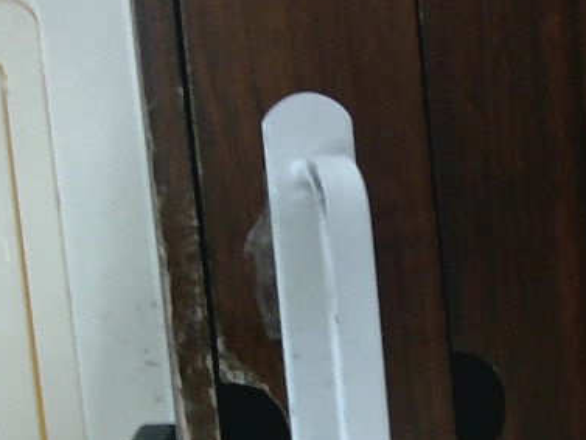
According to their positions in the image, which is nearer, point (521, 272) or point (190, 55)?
point (190, 55)

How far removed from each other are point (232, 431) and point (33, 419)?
0.061m

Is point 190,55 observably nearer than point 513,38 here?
Yes

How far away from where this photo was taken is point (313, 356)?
0.228 metres

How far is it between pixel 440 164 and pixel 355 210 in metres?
0.056

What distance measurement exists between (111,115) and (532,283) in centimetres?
15.4

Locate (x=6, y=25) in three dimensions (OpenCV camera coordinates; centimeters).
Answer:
(-8.6, -5.9, 22.8)

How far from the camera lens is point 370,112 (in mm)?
243

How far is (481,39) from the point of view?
252mm

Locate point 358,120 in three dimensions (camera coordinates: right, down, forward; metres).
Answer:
(0.022, -0.033, 0.243)

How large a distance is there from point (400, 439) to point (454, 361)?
0.032 m

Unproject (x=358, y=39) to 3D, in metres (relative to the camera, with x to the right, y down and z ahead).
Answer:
(0.022, -0.060, 0.243)

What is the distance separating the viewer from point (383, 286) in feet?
0.798

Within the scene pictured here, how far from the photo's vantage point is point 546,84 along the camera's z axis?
25.7 cm

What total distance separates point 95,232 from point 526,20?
0.538 ft

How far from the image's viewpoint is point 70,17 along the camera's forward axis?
231 millimetres

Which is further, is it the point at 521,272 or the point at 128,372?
the point at 521,272

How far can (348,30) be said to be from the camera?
242mm

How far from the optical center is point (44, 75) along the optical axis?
229 millimetres

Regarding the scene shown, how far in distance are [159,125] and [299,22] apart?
56mm

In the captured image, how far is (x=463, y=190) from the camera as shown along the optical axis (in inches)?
9.83
